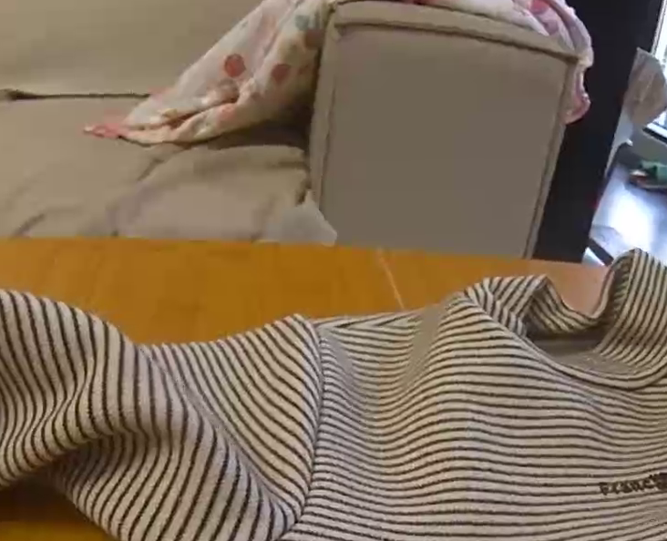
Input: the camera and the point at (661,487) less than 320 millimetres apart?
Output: yes
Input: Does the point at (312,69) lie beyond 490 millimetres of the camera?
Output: yes
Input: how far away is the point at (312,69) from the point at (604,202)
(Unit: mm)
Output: 2151 millimetres
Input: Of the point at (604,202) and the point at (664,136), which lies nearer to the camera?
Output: the point at (604,202)
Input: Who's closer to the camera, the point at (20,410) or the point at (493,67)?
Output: the point at (20,410)
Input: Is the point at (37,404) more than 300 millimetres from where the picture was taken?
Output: no
